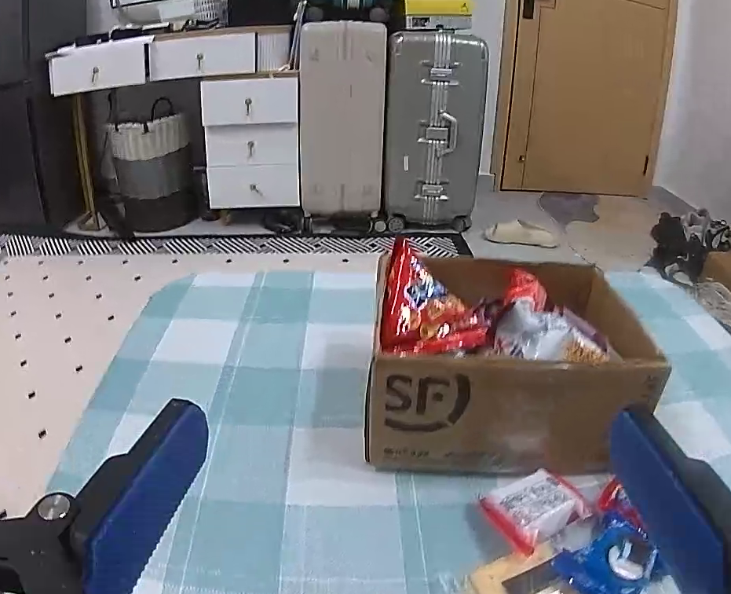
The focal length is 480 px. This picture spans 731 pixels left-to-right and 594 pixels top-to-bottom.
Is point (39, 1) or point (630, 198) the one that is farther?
point (630, 198)

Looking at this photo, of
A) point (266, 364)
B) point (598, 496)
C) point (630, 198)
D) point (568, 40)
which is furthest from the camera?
point (630, 198)

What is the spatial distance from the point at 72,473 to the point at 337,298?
0.37 meters

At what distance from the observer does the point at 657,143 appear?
224.2 cm

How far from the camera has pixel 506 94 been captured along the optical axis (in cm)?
210.8

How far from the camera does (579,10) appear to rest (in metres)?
1.89

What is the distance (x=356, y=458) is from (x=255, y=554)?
4.77 inches

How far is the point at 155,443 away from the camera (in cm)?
9.0

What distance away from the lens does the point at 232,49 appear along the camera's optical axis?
1526 mm

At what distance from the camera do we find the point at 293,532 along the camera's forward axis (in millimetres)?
323

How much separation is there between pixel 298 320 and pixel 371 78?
1.33 meters

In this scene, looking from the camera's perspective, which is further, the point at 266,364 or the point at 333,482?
the point at 266,364

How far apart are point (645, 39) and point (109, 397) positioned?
268.7 centimetres

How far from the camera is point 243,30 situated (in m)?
1.50

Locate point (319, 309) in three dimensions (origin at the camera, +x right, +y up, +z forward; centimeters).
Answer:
(-5.6, -1.6, 58.1)

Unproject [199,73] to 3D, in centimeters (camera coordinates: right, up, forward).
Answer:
(-61.9, 79.8, 155.4)

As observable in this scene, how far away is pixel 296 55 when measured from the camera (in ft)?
5.20

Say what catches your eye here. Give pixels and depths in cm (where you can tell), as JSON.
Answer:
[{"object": "cardboard box", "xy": [517, 408], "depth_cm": 33.6}, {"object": "blue Oreo pack", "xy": [609, 565], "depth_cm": 25.3}, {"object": "fridge", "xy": [13, 61]}, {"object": "checked tablecloth", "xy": [294, 556], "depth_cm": 30.4}]
